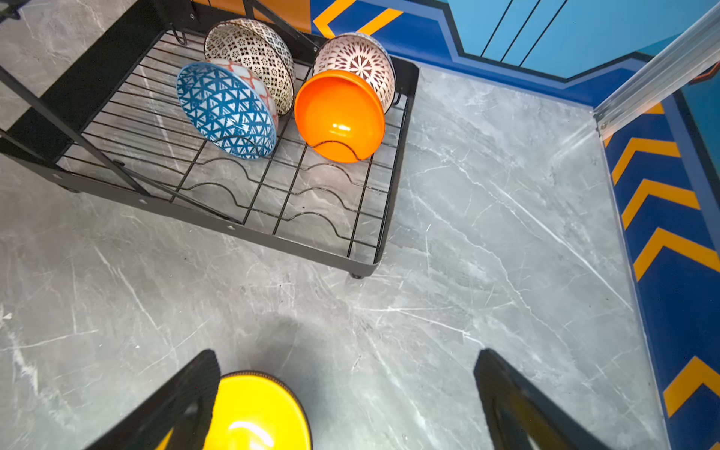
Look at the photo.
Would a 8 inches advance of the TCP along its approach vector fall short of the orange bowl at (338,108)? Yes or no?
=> yes
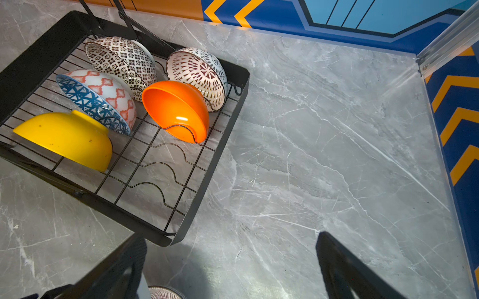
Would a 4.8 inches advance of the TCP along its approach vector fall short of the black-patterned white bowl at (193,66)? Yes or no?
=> yes
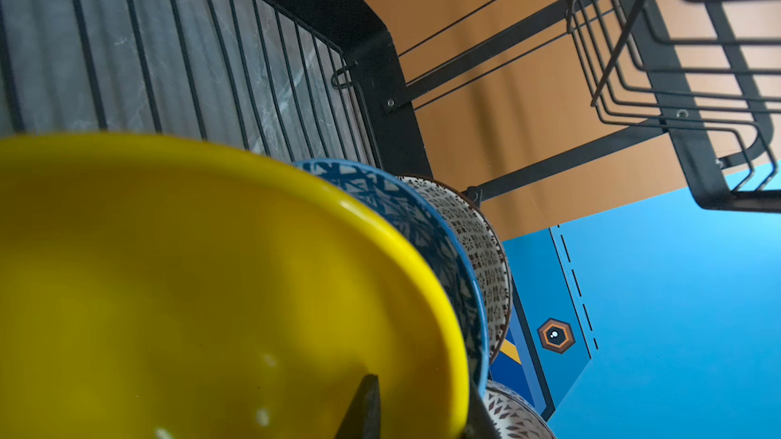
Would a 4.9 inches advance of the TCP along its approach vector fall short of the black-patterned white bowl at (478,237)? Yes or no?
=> no
